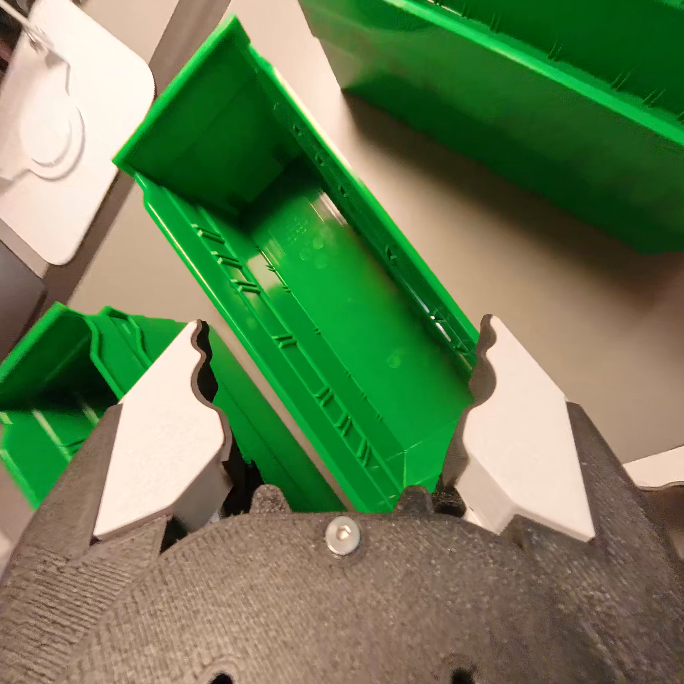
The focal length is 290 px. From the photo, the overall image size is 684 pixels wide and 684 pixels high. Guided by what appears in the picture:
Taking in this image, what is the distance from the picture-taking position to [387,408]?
0.244 metres

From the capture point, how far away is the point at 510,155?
0.606 ft

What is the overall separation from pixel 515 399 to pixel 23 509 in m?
0.564

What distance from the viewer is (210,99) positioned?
16.6cm

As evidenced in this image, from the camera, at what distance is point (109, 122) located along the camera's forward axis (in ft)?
0.920

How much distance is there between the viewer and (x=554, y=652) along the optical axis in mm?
39

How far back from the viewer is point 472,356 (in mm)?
158

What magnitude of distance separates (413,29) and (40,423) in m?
0.323

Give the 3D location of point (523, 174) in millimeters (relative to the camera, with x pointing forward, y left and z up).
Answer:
(196, -124, 114)

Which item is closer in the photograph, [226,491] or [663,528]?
[226,491]

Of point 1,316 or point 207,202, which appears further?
point 1,316

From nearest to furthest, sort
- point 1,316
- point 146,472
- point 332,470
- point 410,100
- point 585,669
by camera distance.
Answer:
point 585,669 → point 146,472 → point 332,470 → point 410,100 → point 1,316

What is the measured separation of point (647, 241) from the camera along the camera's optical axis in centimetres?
18.2

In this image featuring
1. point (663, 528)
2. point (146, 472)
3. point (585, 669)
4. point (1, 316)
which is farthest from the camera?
point (1, 316)

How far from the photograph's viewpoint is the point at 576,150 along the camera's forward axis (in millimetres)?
149

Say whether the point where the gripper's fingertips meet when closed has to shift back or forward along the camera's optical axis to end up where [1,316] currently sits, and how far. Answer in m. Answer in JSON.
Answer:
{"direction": "forward", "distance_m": 0.186}

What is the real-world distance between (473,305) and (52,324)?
274mm

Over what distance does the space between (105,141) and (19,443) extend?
28.2 centimetres

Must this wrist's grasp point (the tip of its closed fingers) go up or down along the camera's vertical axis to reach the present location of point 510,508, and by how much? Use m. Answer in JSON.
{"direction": "down", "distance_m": 0.050}

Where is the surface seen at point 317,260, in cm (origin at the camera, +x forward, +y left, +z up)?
(24.5, 2.1, 7.0)

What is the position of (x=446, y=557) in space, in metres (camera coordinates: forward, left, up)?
(0.048, -0.017, -0.036)

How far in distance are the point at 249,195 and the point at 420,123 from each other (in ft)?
0.478

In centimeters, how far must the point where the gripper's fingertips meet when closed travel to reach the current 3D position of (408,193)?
14.1

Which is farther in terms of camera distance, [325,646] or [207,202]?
[207,202]

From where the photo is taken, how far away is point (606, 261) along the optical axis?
0.207 metres

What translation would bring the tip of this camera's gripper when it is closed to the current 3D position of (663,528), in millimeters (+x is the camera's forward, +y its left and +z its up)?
(64, -242, -157)

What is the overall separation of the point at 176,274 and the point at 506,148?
29.3 cm
